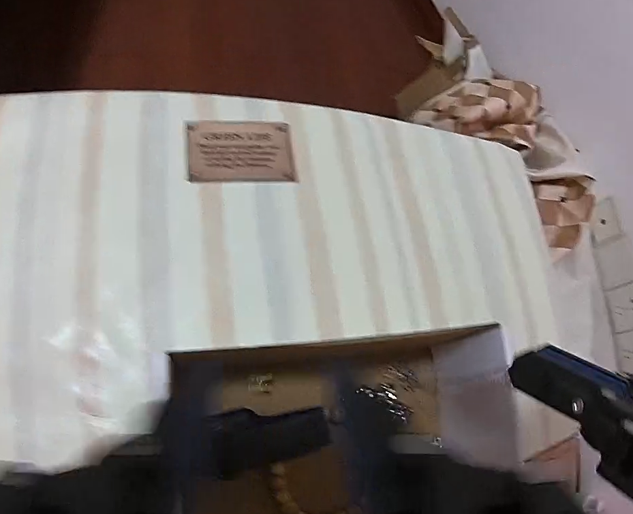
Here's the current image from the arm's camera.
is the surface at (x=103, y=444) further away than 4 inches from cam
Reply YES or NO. YES
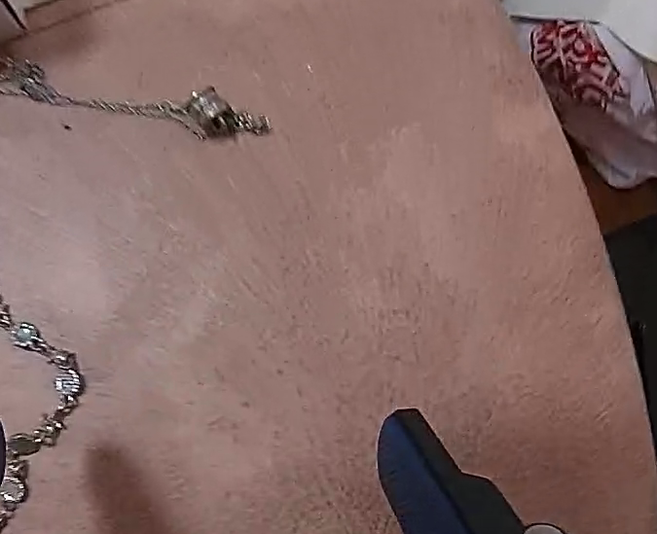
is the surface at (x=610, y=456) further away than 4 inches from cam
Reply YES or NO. YES
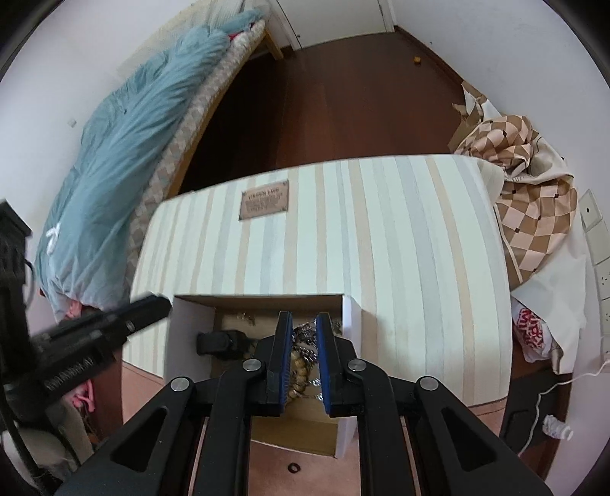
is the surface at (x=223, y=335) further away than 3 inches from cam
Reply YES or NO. YES
